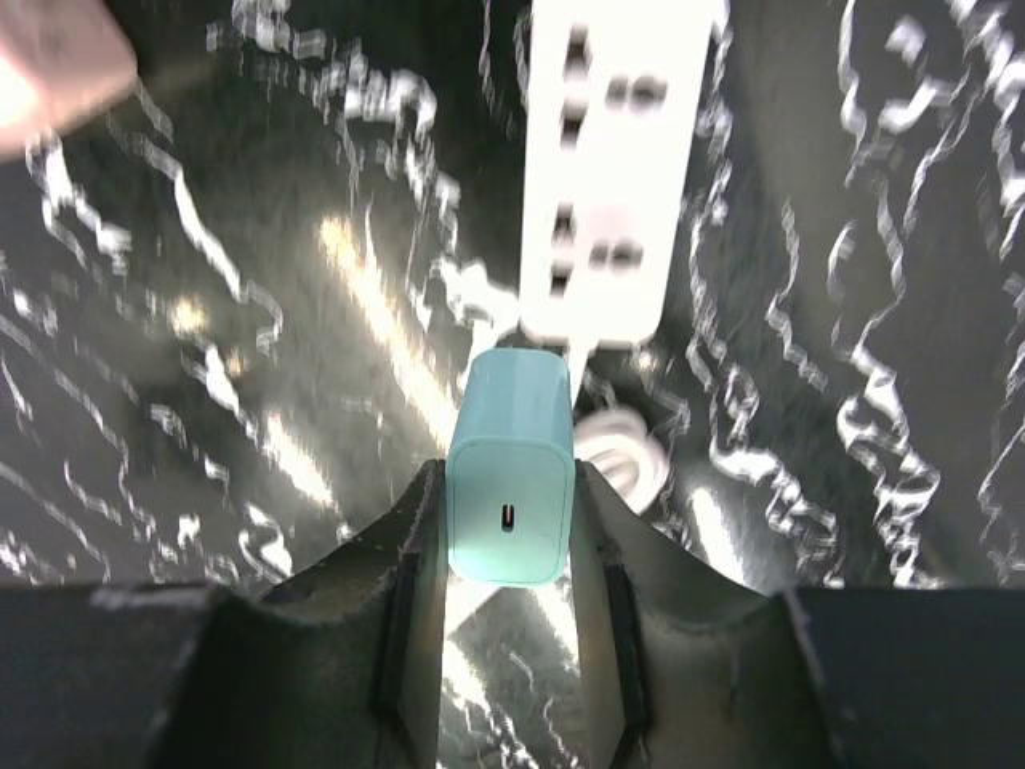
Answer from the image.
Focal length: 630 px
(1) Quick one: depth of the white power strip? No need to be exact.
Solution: I'd say 7 inches.
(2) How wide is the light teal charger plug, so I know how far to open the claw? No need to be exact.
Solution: Around 1 inch across.
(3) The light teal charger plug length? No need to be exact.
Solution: I'd guess 2 inches.
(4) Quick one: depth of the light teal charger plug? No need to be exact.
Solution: That's 5 inches.
